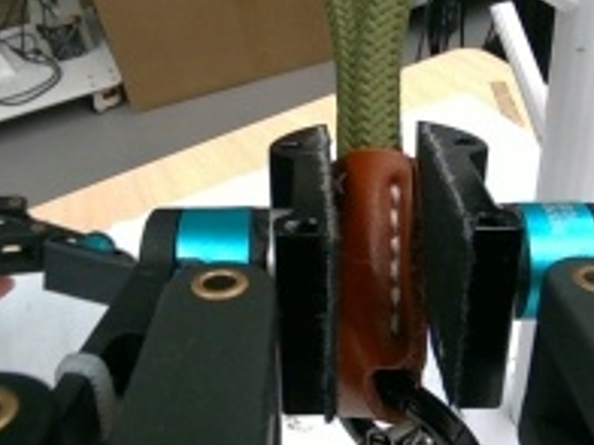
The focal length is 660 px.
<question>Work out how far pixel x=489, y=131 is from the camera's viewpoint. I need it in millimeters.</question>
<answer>445 mm.</answer>
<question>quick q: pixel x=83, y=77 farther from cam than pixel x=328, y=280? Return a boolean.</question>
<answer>True</answer>
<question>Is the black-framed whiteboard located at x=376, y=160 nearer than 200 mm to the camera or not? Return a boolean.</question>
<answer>Not in the image.</answer>
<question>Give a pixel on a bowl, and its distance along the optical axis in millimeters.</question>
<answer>No bowl in this image.</answer>
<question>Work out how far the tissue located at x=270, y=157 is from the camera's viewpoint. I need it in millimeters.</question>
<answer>No tissue in view.</answer>
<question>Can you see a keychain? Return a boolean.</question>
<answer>True</answer>
